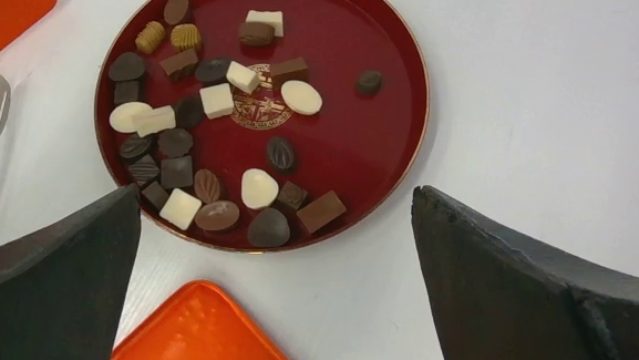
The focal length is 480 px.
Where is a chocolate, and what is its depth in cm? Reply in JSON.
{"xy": [269, 230], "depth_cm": 38.3}
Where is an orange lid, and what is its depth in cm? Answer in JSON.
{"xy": [197, 356], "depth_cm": 36.6}
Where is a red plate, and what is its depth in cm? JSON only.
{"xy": [354, 142], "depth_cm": 42.8}
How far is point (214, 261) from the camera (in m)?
0.397
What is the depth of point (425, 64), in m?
0.429
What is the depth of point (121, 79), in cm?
44.7
